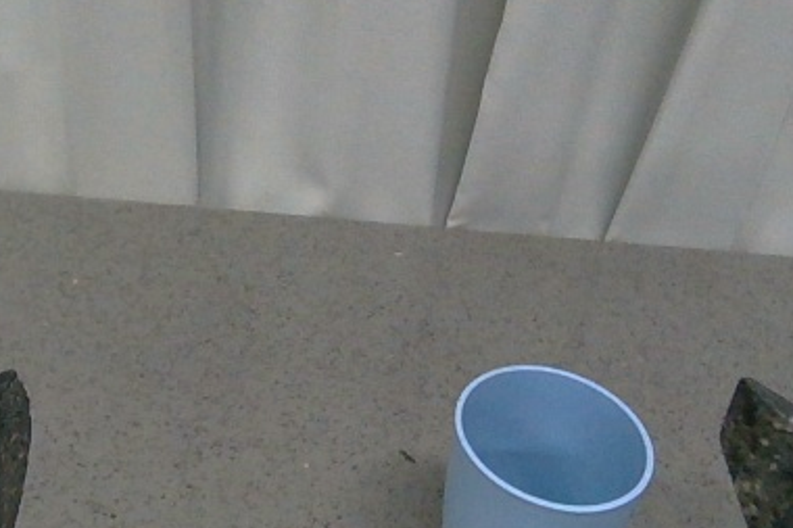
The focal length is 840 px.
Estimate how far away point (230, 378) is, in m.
0.498
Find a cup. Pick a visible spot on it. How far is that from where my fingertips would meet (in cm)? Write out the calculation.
Where the fingertips would meet: at (366, 425), depth: about 10.2 cm
Cup: at (551, 466), depth: about 38.7 cm
Forward = object depth - fingertip depth = 38.7 - 10.2 = 28.5 cm
Right of the fingertips: about 11.2 cm
Down from the fingertips: about 7.9 cm
Distance = sqrt(forward^2 + right^2 + down^2) = sqrt(28.5^2 + 11.2^2 + 7.9^2) = 31.6 cm
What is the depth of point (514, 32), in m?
0.564
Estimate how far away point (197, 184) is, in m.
0.666
